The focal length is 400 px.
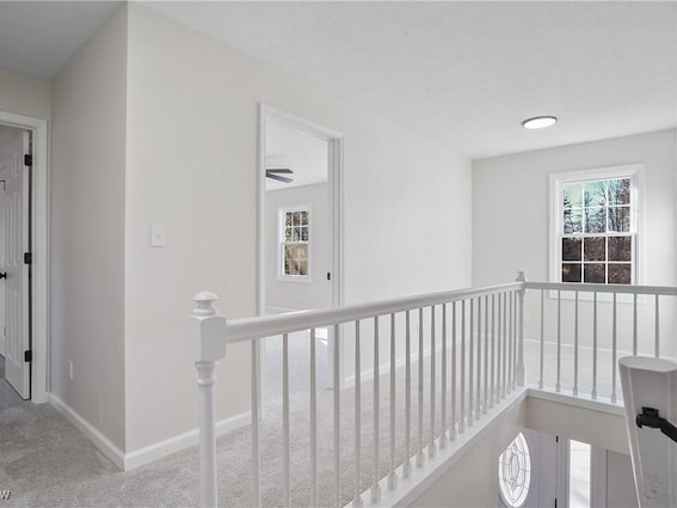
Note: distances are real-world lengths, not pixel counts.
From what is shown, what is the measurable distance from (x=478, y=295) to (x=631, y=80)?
211 centimetres

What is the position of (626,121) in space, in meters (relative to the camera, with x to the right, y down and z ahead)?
(2.73, -1.26, 3.89)

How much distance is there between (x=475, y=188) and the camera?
5417mm

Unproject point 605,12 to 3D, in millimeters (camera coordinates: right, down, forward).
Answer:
(1418, -1282, 2172)

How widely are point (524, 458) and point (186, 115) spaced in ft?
19.8

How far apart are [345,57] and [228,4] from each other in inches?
33.2

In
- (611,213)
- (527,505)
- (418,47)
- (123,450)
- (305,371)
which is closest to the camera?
(123,450)

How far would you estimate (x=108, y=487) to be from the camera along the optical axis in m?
1.83

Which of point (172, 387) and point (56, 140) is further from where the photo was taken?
point (56, 140)

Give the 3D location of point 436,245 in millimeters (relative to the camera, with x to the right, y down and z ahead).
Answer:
(1128, -97, 4668)

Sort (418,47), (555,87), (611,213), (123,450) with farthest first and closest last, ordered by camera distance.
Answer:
(611,213) → (555,87) → (418,47) → (123,450)

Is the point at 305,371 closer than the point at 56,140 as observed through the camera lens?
No

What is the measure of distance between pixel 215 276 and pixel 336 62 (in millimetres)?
1623

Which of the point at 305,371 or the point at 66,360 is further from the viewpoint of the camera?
the point at 305,371

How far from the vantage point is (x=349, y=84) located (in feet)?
9.93

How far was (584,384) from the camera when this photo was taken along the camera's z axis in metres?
3.36

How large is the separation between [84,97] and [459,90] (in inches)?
104

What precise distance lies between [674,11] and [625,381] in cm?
217

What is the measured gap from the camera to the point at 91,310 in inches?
91.5

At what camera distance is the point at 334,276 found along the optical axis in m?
3.28

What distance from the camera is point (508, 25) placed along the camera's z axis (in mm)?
2282

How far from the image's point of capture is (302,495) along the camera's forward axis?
6.02ft

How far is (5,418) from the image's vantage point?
252 centimetres
